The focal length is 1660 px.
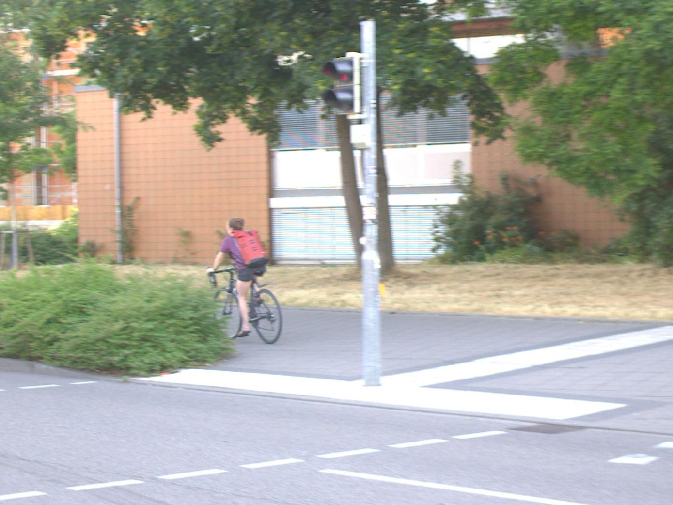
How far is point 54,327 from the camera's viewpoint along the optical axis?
1878cm

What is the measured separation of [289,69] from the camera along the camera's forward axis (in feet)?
93.8

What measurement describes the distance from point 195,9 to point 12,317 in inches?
288

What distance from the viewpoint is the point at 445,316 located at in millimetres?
22795

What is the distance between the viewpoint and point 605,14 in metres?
21.6

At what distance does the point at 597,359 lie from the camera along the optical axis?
1729 centimetres

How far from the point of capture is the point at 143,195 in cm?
4511

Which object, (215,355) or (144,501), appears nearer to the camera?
(144,501)

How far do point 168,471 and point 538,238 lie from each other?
89.2ft

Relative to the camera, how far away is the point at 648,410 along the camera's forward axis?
1387 cm

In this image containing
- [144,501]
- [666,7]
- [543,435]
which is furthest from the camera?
[666,7]

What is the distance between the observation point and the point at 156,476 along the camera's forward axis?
1087 cm

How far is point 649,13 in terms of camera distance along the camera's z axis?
21137mm

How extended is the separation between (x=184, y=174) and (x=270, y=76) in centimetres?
1715

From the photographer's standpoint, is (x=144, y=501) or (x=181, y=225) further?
(x=181, y=225)

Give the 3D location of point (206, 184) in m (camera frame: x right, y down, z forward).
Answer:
(-3.43, -1.77, 43.94)

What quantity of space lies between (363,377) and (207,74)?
14.2m

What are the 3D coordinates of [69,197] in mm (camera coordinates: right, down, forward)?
(-12307, -2551, 76392)

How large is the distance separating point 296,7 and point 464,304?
4.94 meters

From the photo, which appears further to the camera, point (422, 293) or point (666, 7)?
point (422, 293)

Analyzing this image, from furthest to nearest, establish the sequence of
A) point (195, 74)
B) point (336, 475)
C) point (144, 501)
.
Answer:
point (195, 74)
point (336, 475)
point (144, 501)

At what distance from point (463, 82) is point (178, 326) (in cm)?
647

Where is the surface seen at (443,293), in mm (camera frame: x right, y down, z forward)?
(1628, 630, 25335)
